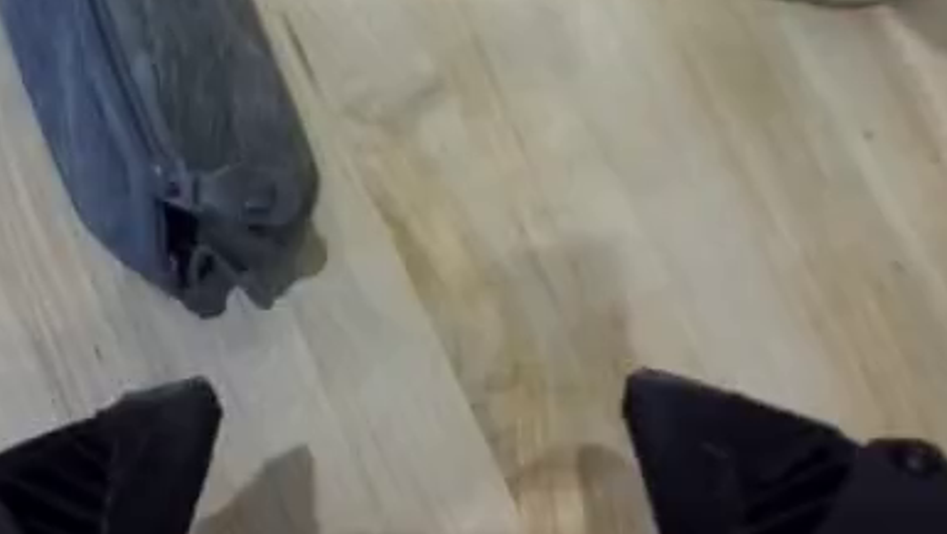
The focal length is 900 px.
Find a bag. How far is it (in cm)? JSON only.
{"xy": [124, 55], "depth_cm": 25.3}
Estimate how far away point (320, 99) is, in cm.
34.6
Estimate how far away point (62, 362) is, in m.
0.324
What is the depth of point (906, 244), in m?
0.354
